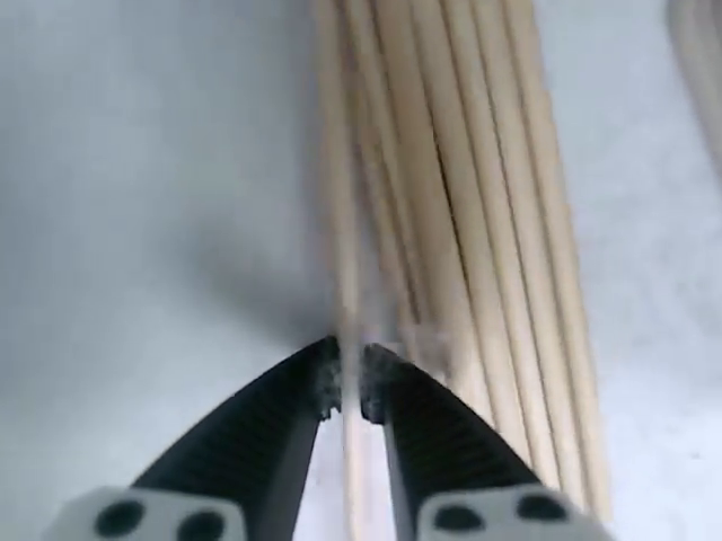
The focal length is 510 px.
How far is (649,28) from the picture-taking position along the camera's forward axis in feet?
0.374

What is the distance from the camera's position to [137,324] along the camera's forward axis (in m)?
0.124

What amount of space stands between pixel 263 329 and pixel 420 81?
69 millimetres

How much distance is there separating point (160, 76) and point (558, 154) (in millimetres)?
91

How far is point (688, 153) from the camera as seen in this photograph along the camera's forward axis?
0.399 ft

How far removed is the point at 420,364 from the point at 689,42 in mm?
96

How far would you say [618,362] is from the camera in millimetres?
136

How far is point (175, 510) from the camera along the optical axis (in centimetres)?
7.4

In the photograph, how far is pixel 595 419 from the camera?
5.35 inches

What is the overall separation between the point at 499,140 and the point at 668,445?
0.101 m

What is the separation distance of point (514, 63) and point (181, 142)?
75mm

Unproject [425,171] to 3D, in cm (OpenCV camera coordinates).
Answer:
(1.2, -2.2, 11.4)

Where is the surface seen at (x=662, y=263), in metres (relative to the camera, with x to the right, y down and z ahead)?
(0.073, -0.002, 0.129)

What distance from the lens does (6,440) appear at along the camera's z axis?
12.7cm

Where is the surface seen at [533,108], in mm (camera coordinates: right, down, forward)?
(36, -36, 114)

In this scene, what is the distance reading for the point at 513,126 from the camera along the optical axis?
0.113 m

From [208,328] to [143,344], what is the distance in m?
0.016

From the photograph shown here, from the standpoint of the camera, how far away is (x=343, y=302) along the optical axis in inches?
4.78
